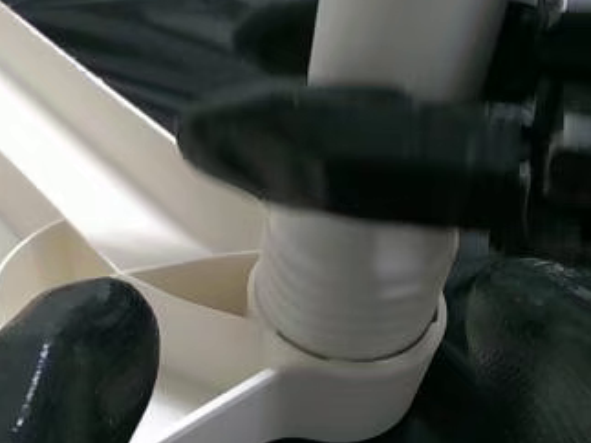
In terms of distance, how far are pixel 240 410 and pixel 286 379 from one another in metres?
0.015

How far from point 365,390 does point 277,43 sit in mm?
92

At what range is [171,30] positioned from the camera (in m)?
0.367

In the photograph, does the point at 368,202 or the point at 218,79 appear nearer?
the point at 368,202

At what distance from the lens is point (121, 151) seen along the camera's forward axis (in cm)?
26.9

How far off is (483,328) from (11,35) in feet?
0.915

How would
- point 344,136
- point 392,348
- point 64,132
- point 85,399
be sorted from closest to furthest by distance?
1. point 85,399
2. point 344,136
3. point 392,348
4. point 64,132

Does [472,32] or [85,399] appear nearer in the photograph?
[85,399]

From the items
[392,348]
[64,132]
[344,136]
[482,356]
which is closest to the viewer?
[482,356]

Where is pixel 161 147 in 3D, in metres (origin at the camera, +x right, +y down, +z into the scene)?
(-0.045, -0.025, 0.249)

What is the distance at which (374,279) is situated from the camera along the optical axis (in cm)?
16.9

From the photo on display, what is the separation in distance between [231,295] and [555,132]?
10.6cm

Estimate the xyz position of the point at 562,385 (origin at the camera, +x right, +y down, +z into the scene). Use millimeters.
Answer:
(28, 17, 78)

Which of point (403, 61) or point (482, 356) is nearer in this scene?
point (482, 356)

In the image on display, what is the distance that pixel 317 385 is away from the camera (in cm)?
18.2

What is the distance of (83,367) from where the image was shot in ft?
0.243

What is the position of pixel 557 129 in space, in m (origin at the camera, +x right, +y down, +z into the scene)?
(0.043, -0.015, 0.125)

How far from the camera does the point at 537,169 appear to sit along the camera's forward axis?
0.425ft

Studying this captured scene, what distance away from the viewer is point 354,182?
13.3cm

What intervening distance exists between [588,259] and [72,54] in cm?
26.3

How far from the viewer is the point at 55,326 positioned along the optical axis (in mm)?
75

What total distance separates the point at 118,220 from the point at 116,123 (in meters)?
0.038

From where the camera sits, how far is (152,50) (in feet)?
1.131
